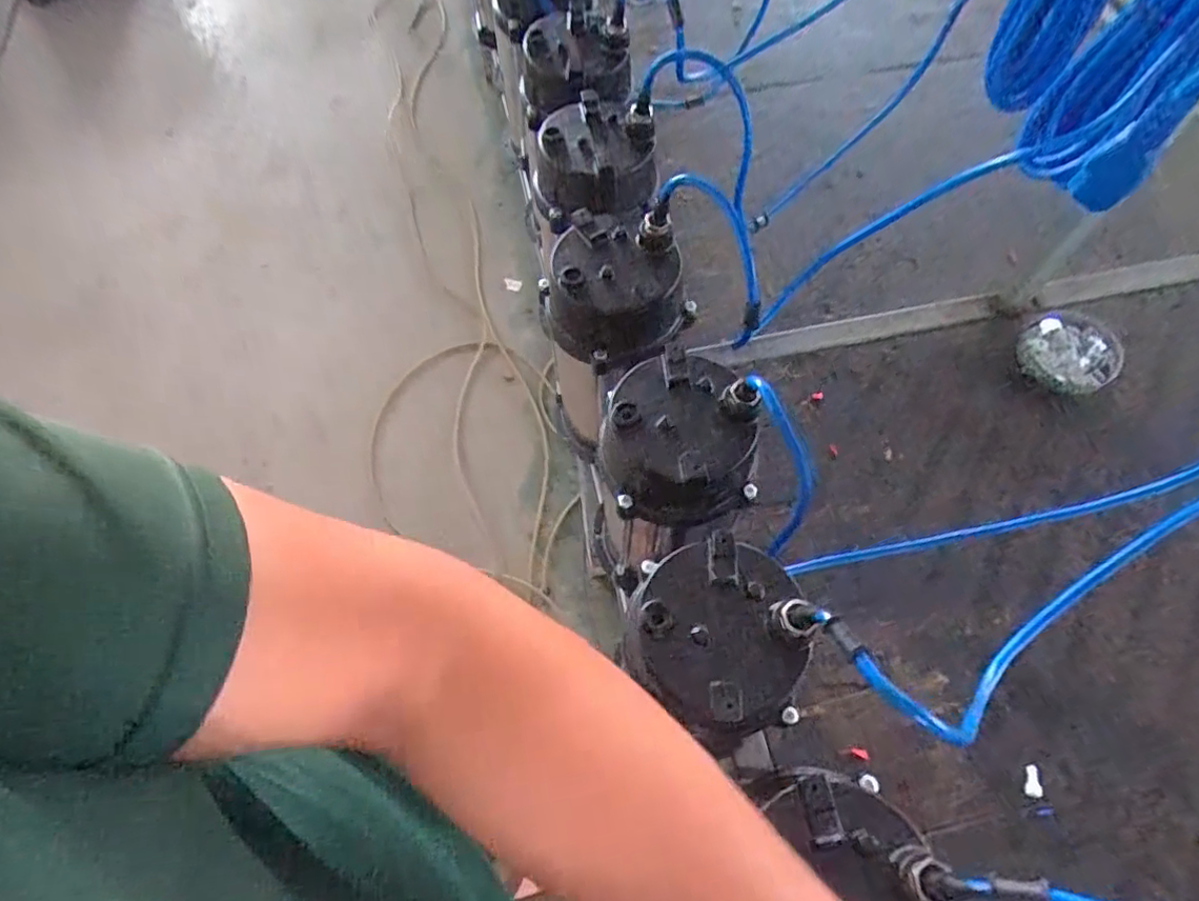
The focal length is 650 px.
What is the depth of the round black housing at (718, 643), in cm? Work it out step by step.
Edge pixels: (650, 574), (794, 711)
True size ≈ 12.9 cm
Size in pixels = √((794 − 650)² + (711 − 574)²) = 199 px
Depth = focal length × true size / size in pixels = 650 × 12.9 / 199 = 42.1 cm
